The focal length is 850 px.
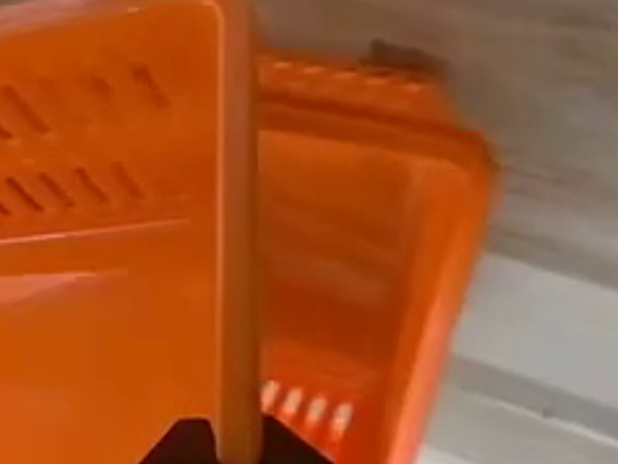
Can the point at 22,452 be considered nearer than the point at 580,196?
Yes

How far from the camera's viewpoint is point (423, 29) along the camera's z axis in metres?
0.22

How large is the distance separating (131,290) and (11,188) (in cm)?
3.1

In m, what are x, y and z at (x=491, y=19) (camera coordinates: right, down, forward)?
(0.042, -0.051, 0.220)

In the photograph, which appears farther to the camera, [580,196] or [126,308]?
[580,196]

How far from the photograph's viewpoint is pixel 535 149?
23.1 centimetres

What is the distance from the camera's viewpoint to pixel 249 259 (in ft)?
0.32

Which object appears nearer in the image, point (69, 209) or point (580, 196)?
point (69, 209)

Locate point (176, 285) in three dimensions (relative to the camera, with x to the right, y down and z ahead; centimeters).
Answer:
(-2.7, 1.1, 16.7)

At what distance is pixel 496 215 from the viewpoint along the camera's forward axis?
0.796ft

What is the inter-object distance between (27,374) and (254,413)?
91mm

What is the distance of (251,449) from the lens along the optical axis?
0.295 ft

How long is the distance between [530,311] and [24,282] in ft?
0.49

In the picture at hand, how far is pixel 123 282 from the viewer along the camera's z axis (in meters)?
0.17

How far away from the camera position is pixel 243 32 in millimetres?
110

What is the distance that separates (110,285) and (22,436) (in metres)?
0.04

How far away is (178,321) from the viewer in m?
0.16

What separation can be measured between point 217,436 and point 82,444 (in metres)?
0.08

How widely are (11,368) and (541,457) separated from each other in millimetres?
182

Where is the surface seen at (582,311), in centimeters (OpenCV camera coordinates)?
(7.5, 2.3, 25.1)

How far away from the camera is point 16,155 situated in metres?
0.15
